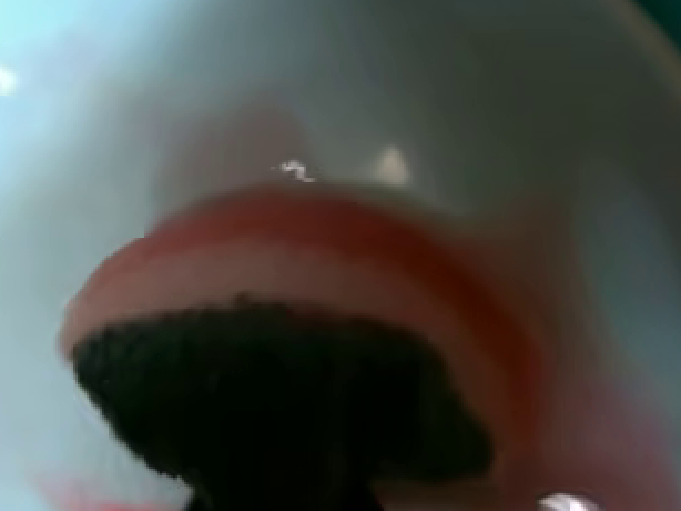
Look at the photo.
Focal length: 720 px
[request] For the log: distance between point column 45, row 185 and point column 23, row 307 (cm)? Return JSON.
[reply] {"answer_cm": 1.9}
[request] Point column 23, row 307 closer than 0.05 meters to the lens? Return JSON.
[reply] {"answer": false}
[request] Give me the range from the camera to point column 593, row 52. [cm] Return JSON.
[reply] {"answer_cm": 8.7}
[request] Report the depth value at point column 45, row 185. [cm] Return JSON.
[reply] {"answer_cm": 10.2}
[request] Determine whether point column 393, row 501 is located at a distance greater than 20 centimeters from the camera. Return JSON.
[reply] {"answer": false}
